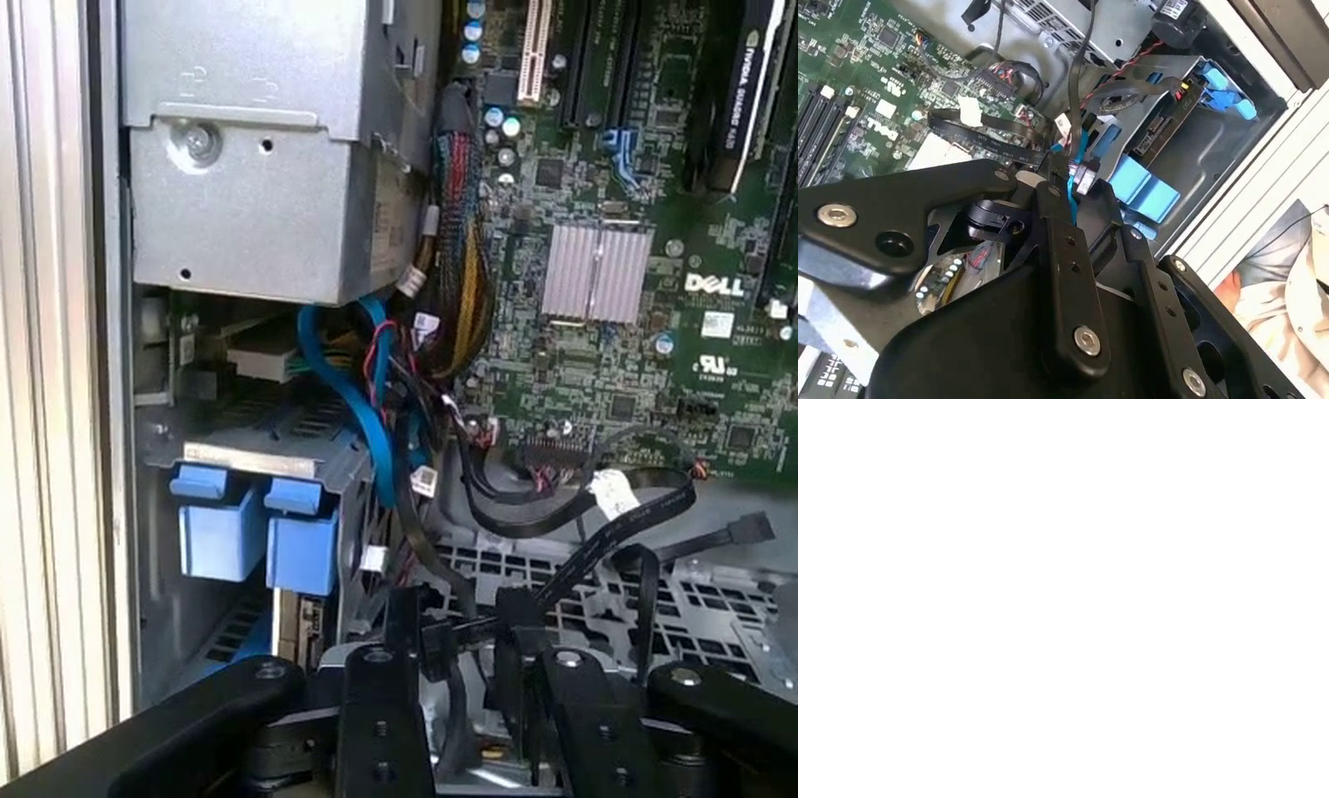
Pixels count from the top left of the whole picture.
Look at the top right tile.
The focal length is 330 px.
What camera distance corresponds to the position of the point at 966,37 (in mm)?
286

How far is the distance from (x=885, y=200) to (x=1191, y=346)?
0.079 m

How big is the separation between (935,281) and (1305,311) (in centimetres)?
75.7

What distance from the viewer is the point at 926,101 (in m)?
0.288

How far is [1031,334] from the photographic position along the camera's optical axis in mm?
69

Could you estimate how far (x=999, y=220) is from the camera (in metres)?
0.104

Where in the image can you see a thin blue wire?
(1082, 148)

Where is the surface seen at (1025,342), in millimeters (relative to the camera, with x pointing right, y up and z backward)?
(-8, -29, -66)

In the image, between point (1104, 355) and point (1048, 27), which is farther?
point (1048, 27)

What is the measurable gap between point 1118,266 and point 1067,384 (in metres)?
0.052

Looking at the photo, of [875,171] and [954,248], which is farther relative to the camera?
[875,171]

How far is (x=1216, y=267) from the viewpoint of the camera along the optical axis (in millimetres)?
498

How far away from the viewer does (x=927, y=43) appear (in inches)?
10.63

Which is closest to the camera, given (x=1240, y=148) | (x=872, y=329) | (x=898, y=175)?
(x=872, y=329)

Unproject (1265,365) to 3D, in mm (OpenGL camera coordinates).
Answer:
(54, -44, -86)

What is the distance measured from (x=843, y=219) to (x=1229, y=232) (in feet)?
1.646

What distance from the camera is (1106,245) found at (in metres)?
0.120

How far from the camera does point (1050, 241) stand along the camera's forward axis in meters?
0.088
